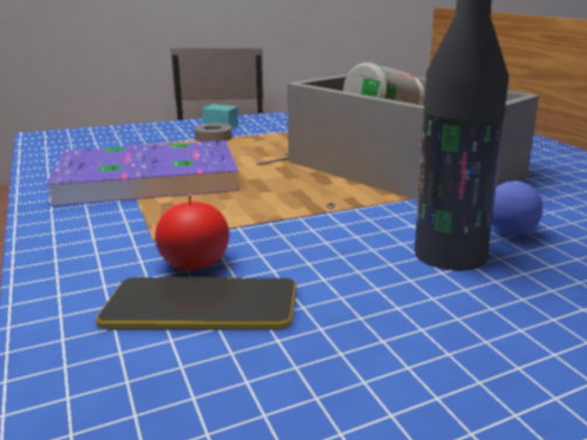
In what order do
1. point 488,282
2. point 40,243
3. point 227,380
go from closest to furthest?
point 227,380 → point 488,282 → point 40,243

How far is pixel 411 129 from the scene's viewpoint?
2.275ft

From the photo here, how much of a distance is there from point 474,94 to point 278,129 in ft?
2.068

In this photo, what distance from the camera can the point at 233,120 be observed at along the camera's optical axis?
1.074 meters

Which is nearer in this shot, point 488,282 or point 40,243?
point 488,282

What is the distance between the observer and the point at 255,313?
18.61 inches

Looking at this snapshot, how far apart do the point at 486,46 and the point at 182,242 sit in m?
0.319

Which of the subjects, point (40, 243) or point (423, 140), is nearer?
point (423, 140)

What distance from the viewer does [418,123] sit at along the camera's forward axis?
2.242 feet

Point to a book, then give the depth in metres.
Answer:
(142, 172), 0.743 metres

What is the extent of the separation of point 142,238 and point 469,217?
0.342 meters

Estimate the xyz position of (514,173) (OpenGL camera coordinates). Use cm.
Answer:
(30.9, 6.4, -76.7)

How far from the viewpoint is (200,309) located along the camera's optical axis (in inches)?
18.92

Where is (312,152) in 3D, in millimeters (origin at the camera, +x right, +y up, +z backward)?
(28, 99, -833)

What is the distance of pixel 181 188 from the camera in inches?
29.27

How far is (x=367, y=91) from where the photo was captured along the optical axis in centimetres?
79.6

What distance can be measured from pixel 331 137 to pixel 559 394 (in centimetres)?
49.8

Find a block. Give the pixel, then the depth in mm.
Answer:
[221, 115], 1059 mm

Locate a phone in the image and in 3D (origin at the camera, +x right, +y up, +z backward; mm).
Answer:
[200, 304], at (-75, -70, -487)

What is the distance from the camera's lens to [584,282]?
1.698 ft
